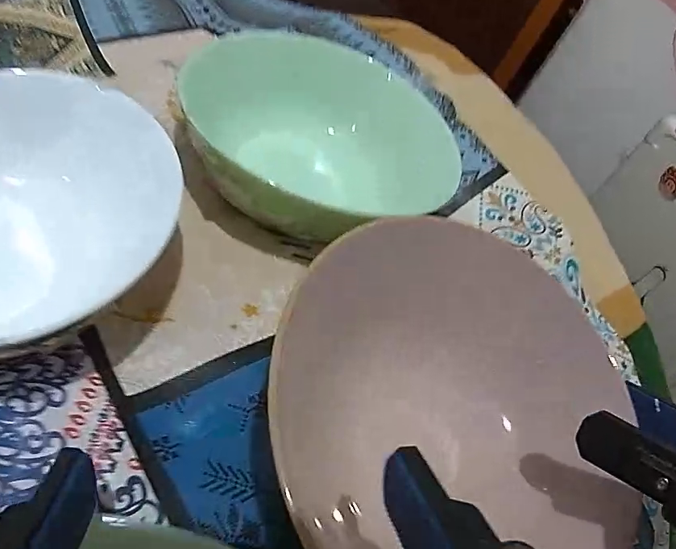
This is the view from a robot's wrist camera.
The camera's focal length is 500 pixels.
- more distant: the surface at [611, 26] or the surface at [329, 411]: the surface at [611, 26]
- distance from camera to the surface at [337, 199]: 0.26 m
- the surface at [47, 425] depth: 0.13 m
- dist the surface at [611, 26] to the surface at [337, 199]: 1.08 m
